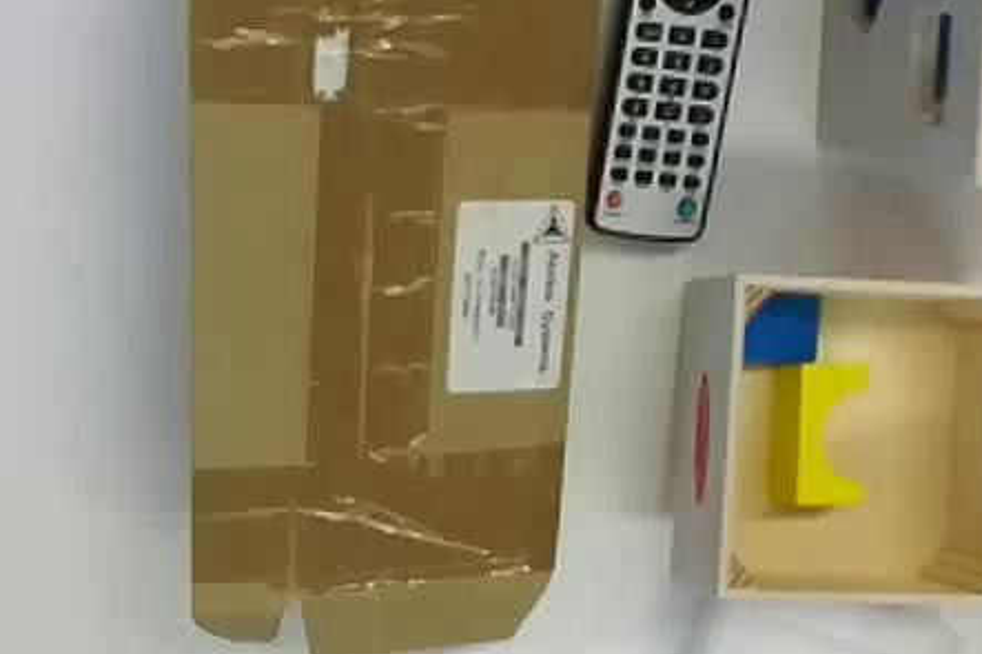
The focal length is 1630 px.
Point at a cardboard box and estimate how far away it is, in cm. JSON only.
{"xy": [395, 47], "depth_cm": 60.1}
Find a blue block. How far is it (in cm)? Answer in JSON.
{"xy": [790, 313], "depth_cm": 69.2}
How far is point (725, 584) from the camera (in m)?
0.674
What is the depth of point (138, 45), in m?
0.651
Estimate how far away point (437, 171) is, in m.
0.622
